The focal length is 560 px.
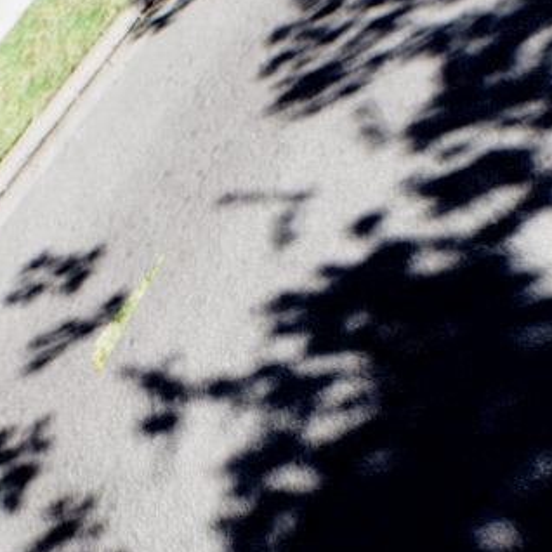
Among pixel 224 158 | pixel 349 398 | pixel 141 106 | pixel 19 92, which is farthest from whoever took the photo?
pixel 19 92

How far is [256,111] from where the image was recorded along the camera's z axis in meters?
4.59

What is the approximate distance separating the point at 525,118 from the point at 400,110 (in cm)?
76

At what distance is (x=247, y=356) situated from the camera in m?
3.31

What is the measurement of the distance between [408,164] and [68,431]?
9.01 feet

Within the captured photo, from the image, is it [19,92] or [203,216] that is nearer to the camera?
[203,216]

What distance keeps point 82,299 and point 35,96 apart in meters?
2.92

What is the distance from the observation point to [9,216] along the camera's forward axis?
16.8ft

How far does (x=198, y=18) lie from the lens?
571 centimetres

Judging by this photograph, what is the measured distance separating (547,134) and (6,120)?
503cm

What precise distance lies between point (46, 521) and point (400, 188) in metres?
2.99

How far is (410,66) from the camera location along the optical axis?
13.9 feet

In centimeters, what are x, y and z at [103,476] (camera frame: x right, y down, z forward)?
(-106, 123, 315)

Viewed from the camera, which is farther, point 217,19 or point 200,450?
point 217,19

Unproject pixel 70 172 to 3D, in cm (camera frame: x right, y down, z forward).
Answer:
(-191, -92, 513)

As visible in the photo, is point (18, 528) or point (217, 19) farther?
point (217, 19)

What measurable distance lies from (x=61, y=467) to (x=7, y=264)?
7.21ft

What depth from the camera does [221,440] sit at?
304cm

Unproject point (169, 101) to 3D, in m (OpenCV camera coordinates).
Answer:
(-0.98, -1.48, 5.14)

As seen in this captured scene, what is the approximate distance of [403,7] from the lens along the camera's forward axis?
461cm

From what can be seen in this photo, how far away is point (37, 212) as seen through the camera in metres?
4.99

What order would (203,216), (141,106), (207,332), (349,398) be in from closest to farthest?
1. (349,398)
2. (207,332)
3. (203,216)
4. (141,106)

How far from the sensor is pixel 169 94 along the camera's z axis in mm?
5198
